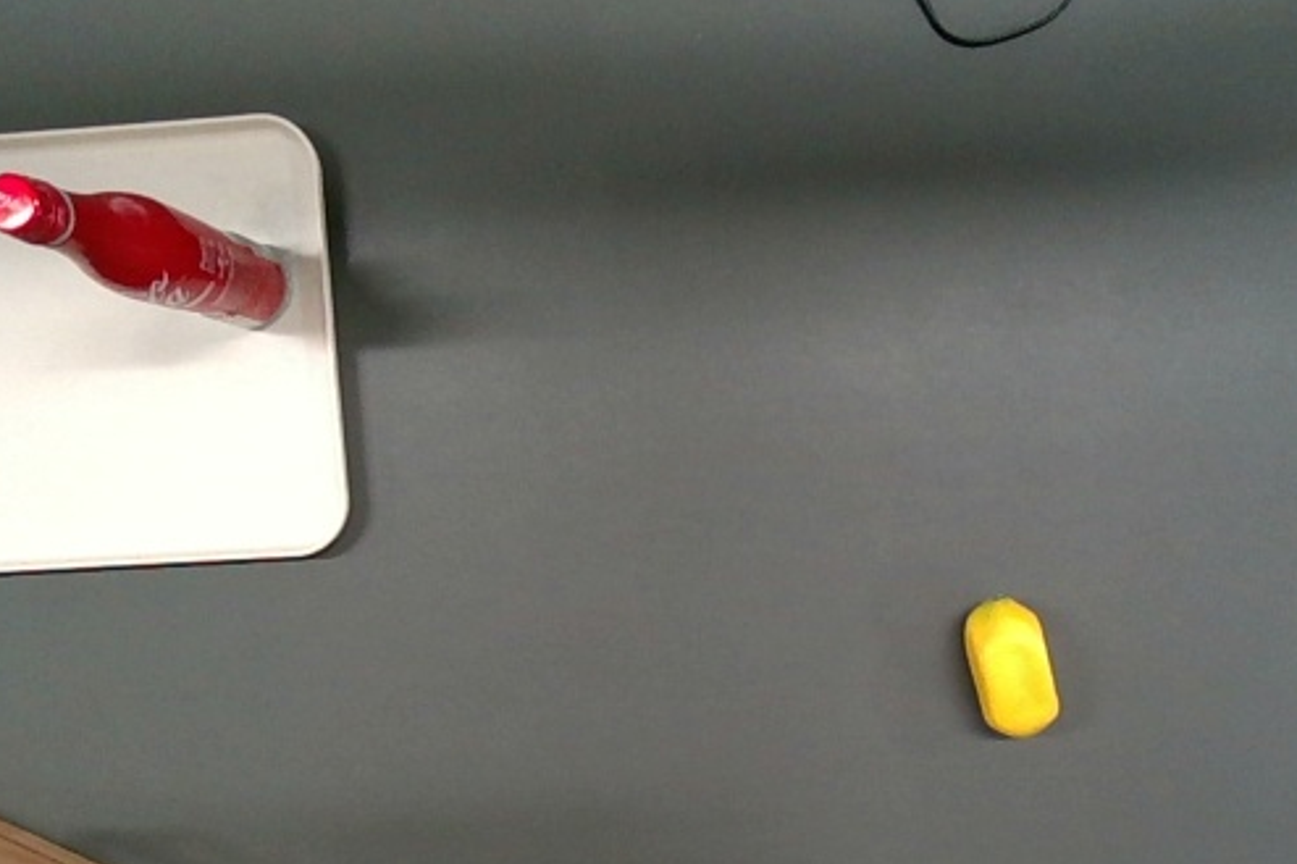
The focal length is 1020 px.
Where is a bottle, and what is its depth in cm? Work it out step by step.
Pixel: (145, 250)
Endpoints: (115, 290), (155, 199)
Size in pixels = √((155 - 115)² + (290 - 199)²) = 99 px
Actual size ≈ 5.2 cm
Depth = focal length × actual size / size in pixels = 1020 × 5.2 / 99 = 53.6 cm
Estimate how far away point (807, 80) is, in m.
0.592
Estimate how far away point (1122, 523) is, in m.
0.606
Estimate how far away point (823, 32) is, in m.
0.589
